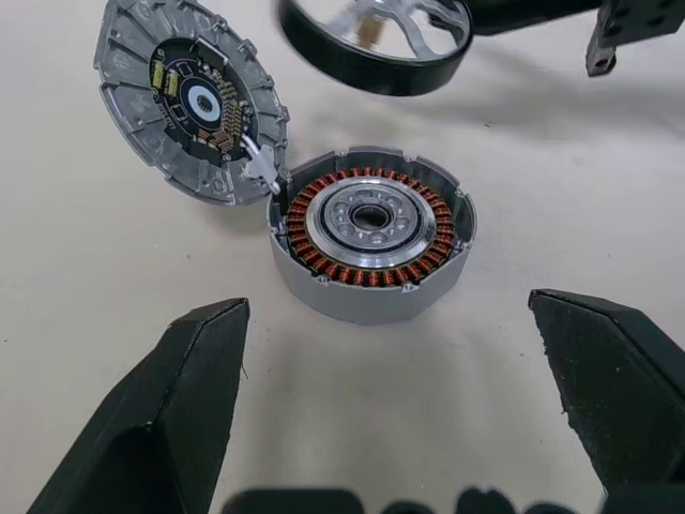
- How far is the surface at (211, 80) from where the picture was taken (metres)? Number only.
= 0.161
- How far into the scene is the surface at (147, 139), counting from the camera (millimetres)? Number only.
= 145
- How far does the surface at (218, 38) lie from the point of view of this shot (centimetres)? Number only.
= 16.0
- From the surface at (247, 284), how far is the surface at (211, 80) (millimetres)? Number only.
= 81
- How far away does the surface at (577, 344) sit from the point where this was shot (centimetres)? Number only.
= 8.5
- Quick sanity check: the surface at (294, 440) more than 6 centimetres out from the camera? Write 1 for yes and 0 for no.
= 1
